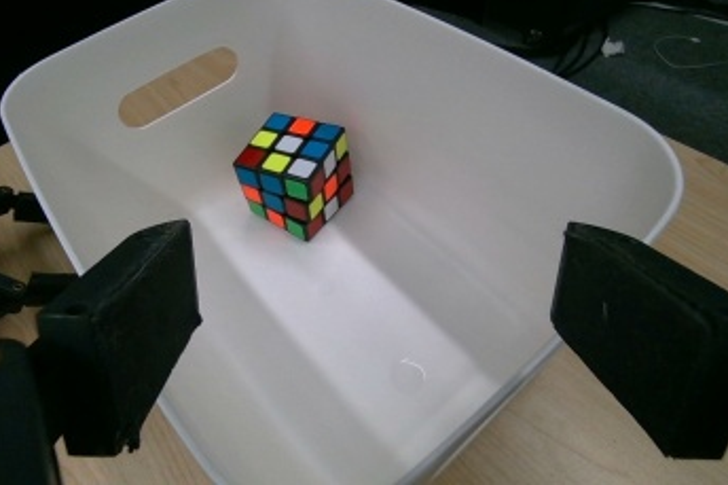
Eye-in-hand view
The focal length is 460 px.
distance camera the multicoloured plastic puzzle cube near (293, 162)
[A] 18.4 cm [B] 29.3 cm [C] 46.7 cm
[B]

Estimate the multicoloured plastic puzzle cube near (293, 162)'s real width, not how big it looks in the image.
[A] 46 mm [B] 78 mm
[B]

